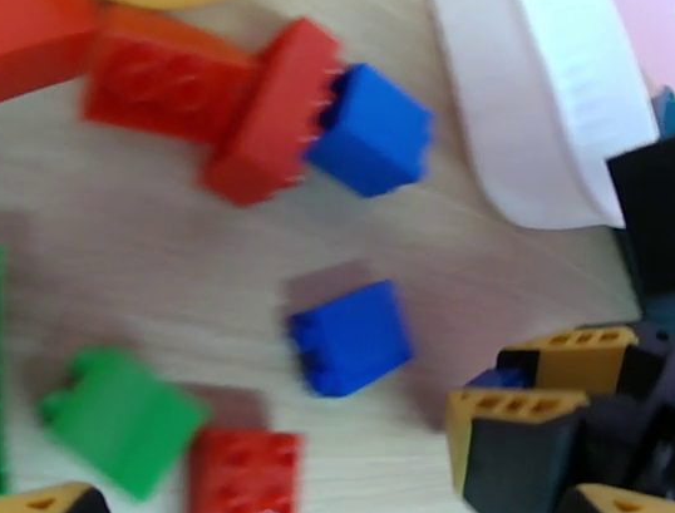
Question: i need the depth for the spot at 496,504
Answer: 0.157 m

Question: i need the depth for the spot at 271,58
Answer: 0.169 m

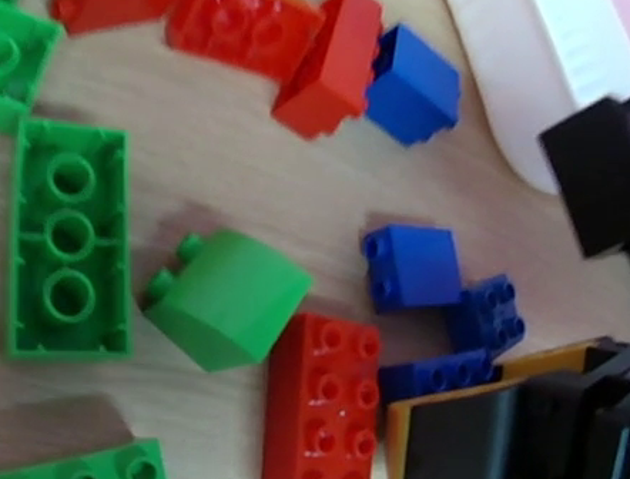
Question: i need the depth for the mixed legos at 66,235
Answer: 0.150 m

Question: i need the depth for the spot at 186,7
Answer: 0.190 m

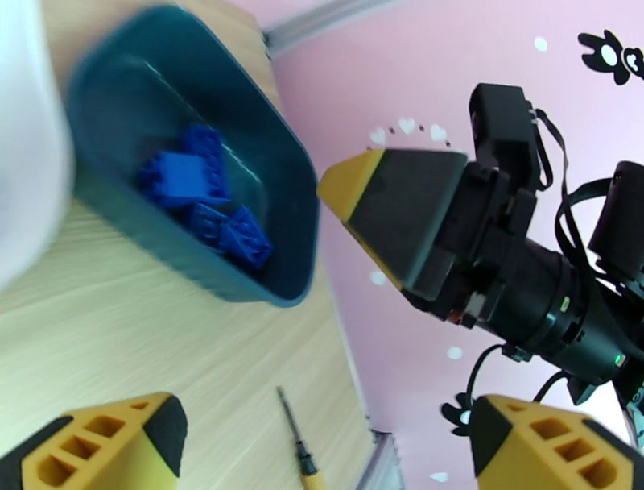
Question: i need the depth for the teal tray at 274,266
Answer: 0.307 m

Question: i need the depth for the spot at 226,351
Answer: 0.264 m

